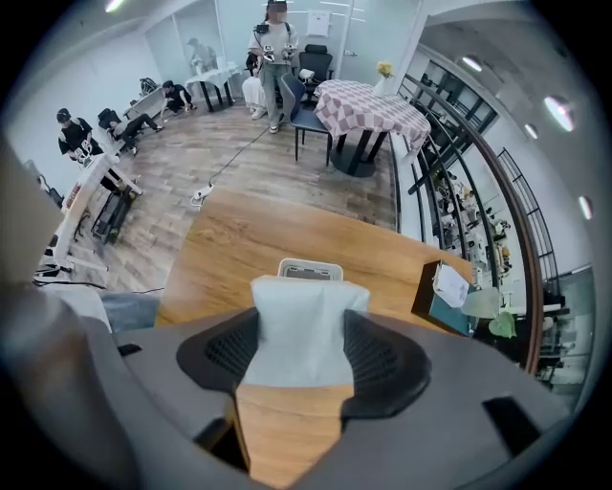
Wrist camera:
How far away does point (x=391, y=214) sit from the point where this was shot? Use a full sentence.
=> In this image, the depth of point (x=391, y=214) is roughly 134.3 cm.
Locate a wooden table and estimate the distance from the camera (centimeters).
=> (x=249, y=238), 36.5 cm
